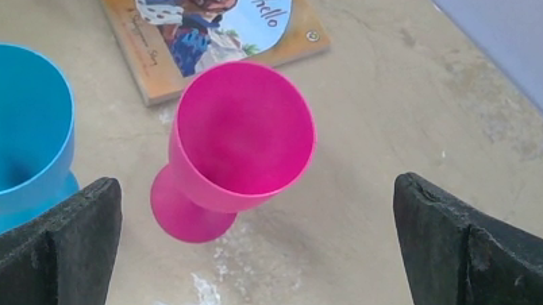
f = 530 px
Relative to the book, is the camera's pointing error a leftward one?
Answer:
No.
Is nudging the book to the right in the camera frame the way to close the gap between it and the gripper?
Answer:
Yes.
